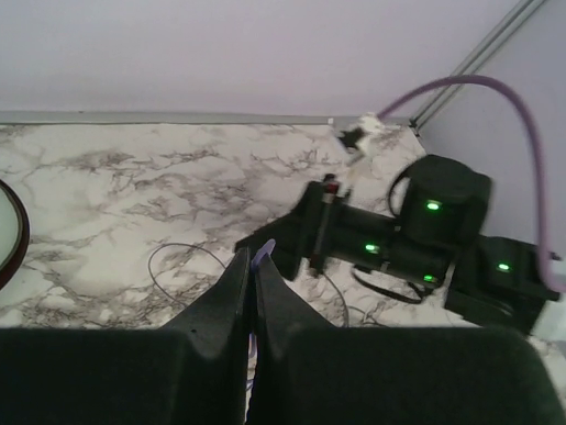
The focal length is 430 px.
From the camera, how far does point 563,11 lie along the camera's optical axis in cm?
82.3

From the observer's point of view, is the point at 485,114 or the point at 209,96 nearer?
the point at 209,96

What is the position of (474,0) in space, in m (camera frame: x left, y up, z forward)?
(-0.356, 0.395, 0.806)

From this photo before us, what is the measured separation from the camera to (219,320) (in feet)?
0.27

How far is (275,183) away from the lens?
733mm

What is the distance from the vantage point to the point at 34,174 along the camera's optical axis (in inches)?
21.47

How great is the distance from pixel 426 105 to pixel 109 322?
0.88m

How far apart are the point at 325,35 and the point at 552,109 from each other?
47.9cm

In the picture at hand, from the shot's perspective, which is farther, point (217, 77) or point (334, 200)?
point (217, 77)

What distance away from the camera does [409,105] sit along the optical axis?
103.9cm

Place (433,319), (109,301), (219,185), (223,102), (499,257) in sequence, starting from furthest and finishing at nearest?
(223,102), (433,319), (219,185), (109,301), (499,257)

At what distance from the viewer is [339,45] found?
768mm

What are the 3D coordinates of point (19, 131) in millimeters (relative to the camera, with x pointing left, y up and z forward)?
(365, 112, 568)

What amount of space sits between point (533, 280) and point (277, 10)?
50.8 centimetres

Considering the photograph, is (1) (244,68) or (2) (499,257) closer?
(2) (499,257)

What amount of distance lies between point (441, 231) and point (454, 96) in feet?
2.48

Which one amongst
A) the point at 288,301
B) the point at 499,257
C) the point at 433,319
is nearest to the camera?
the point at 288,301

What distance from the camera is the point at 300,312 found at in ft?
0.29

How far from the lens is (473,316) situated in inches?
15.26

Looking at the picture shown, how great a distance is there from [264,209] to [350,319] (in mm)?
212

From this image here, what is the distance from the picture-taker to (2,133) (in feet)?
1.82

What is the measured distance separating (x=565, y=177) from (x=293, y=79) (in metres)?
0.56

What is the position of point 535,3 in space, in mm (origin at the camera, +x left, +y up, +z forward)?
(-489, 405, 845)
